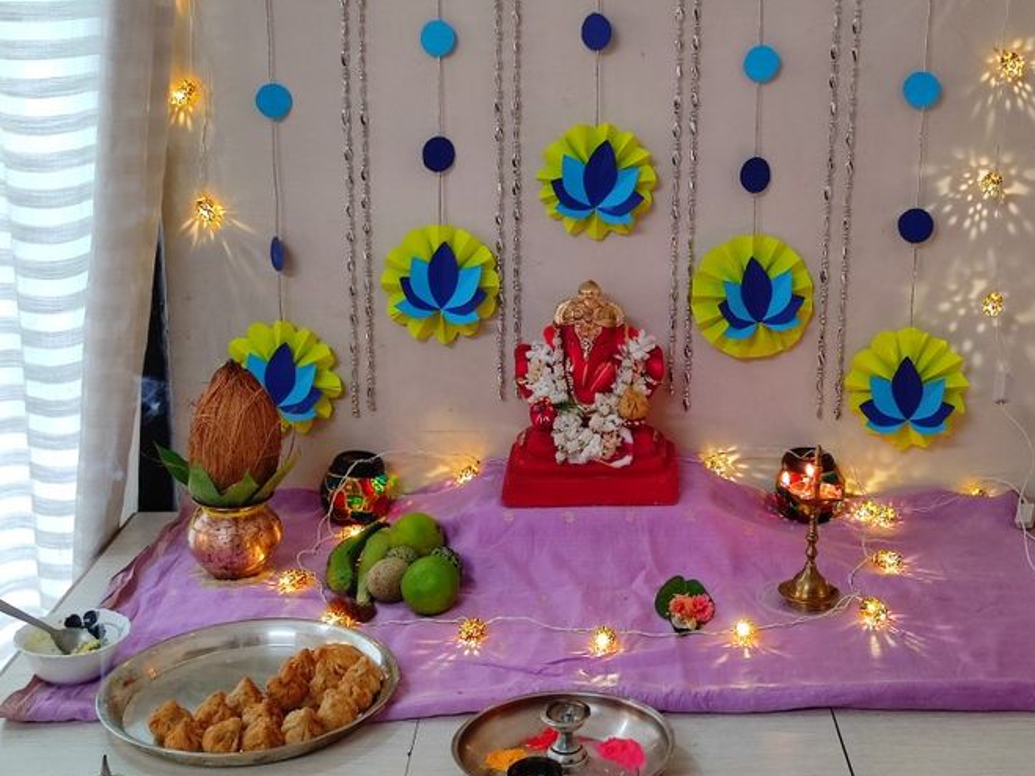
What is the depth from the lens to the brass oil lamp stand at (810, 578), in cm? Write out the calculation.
Edge pixels: (806, 450), (815, 614)
Actual size across the view ≈ 22.0 cm
Apparent size = √((815 − 806)² + (614 − 450)²) = 164 px
Focal length ≈ 1330 px
Depth = focal length × actual size ÷ apparent size = 1330 × 22.0 ÷ 164 = 178.4 cm
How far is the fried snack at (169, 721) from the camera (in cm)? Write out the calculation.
Edge pixels: (188, 709), (155, 744)
Actual size across the view ≈ 5.5 cm
Apparent size = √((188 − 155)² + (744 − 709)²) = 48 px
Depth = focal length × actual size ÷ apparent size = 1330 × 5.5 ÷ 48 = 152.4 cm
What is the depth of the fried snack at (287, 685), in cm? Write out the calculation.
Edge pixels: (311, 655), (268, 704)
Actual size across the view ≈ 7.7 cm
Apparent size = √((311 − 268)² + (704 − 655)²) = 65 px
Depth = focal length × actual size ÷ apparent size = 1330 × 7.7 ÷ 65 = 157.6 cm
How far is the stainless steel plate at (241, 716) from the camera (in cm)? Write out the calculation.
Edge pixels: (97, 713), (400, 674)
Actual size across the view ≈ 38.3 cm
Apparent size = √((400 − 97)² + (713 − 674)²) = 305 px
Depth = focal length × actual size ÷ apparent size = 1330 × 38.3 ÷ 305 = 167.0 cm
